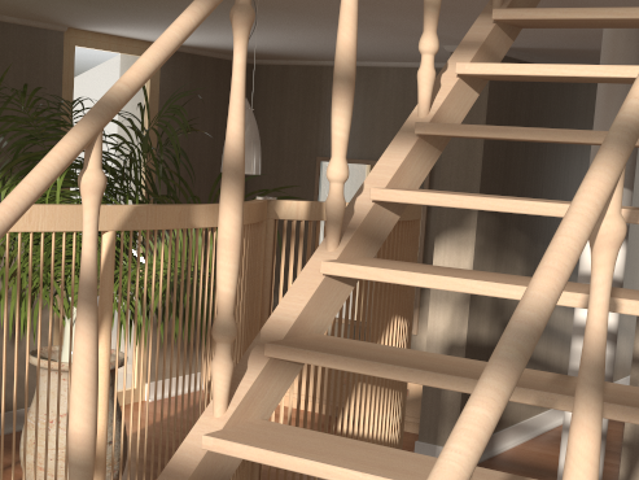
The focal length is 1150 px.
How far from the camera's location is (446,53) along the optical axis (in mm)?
7044

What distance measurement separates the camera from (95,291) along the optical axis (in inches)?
80.5

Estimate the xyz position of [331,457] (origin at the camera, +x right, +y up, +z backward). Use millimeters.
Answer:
(23, -425, -2230)

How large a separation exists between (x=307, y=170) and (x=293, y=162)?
137 millimetres

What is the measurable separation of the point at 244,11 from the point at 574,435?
3.87 feet

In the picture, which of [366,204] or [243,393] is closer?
[243,393]

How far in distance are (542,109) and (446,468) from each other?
20.3 ft

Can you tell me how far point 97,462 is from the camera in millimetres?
2323

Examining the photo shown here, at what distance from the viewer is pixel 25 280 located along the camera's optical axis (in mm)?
5319

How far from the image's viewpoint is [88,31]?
7.07 m

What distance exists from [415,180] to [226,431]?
96 centimetres

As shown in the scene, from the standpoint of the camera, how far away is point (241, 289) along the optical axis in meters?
2.78

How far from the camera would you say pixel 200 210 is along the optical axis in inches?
99.2

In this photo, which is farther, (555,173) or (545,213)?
(555,173)

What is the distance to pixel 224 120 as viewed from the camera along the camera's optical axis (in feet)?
27.3

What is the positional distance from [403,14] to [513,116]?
1.74m

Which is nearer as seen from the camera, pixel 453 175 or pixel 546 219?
pixel 453 175

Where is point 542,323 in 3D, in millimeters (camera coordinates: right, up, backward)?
(257, -97, -1330)

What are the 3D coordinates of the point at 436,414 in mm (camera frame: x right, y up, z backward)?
(681, -1018, -6670)

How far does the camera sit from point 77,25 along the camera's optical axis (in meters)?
6.74

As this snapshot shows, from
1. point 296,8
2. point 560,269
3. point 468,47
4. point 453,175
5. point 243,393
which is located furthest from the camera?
point 453,175

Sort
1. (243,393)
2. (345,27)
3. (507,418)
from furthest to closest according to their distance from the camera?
(507,418)
(345,27)
(243,393)

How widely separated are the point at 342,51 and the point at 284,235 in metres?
0.56
